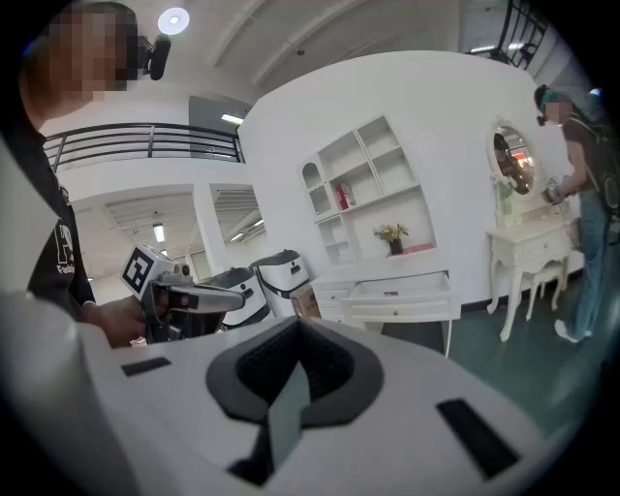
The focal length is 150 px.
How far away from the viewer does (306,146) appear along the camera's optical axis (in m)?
1.55

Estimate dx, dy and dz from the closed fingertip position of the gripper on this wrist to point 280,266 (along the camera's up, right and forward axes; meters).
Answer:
(-0.162, -0.245, 1.413)

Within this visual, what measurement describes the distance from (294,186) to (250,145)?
1307 millimetres

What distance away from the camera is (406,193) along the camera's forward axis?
3.616 feet

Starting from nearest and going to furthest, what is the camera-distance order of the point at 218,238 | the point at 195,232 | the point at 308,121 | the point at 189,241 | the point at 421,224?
the point at 421,224 < the point at 308,121 < the point at 218,238 < the point at 195,232 < the point at 189,241

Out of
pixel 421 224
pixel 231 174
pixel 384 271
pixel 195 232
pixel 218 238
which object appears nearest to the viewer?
pixel 384 271

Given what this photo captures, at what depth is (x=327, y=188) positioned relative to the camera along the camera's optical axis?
1290 mm

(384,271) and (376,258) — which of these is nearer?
(384,271)

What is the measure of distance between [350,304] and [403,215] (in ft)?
3.18

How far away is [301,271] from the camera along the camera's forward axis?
1717 millimetres

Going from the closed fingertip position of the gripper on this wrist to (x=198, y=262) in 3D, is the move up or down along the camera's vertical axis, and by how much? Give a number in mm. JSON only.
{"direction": "down", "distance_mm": 675}

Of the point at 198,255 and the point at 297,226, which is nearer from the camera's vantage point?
the point at 297,226

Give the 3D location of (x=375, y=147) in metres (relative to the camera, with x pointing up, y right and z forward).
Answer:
(0.934, 0.671, 1.148)

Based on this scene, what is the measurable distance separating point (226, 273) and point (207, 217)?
1063 mm

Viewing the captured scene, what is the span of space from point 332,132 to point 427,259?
4.919ft

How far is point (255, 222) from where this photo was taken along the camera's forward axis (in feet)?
16.69

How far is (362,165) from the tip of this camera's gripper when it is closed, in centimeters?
132.7

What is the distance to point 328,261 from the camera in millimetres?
1488

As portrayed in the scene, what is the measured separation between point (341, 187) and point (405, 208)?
61.7 cm

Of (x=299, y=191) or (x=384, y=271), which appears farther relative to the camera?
(x=299, y=191)

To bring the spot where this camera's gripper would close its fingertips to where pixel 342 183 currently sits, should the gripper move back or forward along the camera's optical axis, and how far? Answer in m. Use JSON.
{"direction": "forward", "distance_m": 1.171}

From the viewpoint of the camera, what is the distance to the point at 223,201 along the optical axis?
2.75 metres

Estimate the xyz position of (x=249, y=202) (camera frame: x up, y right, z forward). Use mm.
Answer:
(1064, -1338, 3372)

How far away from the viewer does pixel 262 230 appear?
498.4cm

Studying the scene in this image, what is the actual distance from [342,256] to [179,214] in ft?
10.37

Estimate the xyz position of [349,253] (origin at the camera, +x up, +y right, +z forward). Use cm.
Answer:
(-7.5, 49.5, 157.3)

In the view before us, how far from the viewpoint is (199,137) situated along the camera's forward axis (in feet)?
6.14
